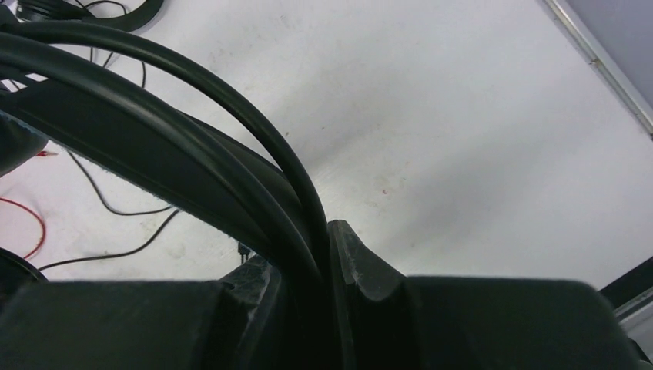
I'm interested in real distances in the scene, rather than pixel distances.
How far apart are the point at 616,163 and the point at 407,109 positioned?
0.23 m

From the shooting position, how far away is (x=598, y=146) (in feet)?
1.17

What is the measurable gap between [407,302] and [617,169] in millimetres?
443

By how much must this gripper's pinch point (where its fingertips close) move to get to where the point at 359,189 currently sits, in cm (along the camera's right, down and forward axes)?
(4.3, -1.3, 23.3)

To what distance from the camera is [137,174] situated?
0.07 metres

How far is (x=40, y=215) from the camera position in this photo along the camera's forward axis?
0.42 meters

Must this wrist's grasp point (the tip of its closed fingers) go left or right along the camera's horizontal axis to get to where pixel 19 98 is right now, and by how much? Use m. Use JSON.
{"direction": "left", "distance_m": 0.066}

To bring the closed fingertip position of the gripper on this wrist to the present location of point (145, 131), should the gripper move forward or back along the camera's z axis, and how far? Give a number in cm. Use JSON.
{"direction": "back", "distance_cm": 7.2}

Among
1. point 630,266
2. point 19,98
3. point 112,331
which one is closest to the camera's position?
point 112,331

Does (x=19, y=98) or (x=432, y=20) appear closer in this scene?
(x=19, y=98)

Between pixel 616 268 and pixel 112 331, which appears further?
pixel 616 268

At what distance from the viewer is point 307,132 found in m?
0.39

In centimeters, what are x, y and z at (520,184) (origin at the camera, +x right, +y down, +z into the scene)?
(21.5, 0.0, 36.3)

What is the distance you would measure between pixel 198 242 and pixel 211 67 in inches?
8.37

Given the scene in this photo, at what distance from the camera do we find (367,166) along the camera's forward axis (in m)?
0.38

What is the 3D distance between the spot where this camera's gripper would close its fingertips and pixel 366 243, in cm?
24.1

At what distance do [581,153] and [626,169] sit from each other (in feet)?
0.16

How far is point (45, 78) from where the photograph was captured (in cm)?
7.5

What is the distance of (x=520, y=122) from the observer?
1.198 ft

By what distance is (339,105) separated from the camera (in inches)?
15.25

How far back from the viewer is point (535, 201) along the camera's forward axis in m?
0.36

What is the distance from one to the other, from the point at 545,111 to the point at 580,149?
0.179ft

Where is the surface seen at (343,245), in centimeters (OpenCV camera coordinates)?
(0.6, 1.9, 10.6)

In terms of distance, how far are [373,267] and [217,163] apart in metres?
0.05

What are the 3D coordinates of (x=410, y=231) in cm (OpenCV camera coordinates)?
(9.7, 5.3, 37.5)

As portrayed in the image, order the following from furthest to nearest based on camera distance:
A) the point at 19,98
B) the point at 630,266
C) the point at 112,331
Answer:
1. the point at 630,266
2. the point at 19,98
3. the point at 112,331

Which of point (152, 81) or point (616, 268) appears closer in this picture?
point (616, 268)
